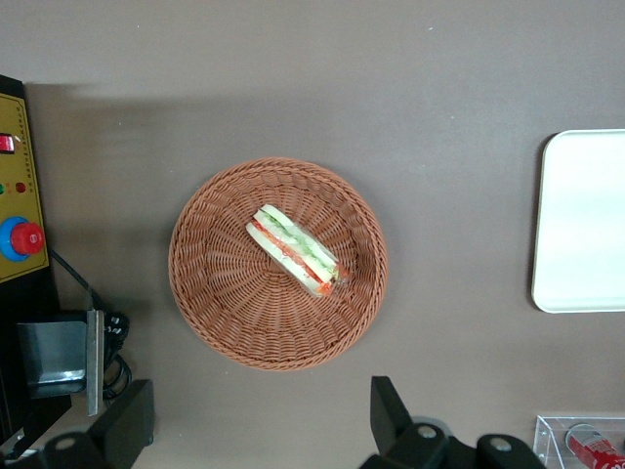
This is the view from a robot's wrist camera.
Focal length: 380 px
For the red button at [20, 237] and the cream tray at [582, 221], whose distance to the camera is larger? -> The cream tray
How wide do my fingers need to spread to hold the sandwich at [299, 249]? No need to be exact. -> Around 5 centimetres
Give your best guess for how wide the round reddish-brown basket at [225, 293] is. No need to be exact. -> Around 29 centimetres
